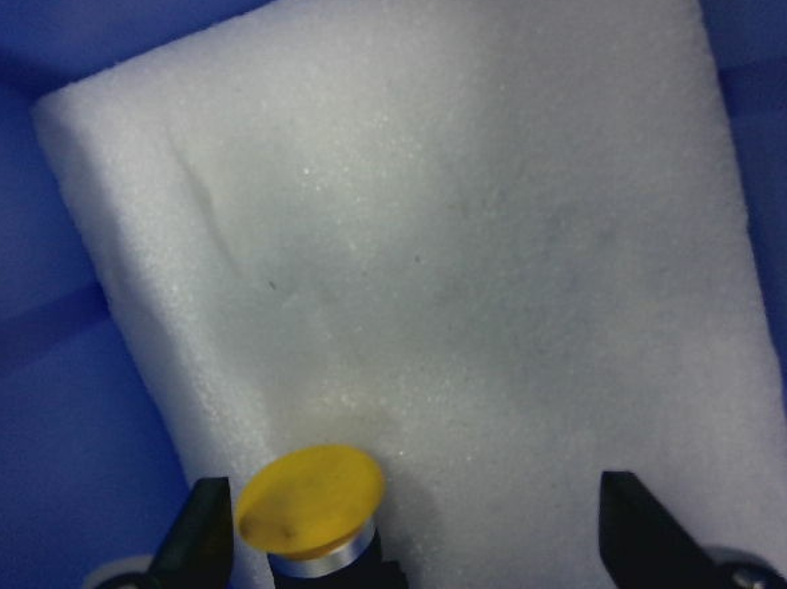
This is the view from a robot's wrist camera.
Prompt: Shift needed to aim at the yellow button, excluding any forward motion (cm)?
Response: left: 2.6 cm, down: 0.2 cm

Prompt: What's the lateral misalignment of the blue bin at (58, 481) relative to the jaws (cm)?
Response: left: 8.3 cm

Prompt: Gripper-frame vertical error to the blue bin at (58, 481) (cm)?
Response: up: 1.0 cm

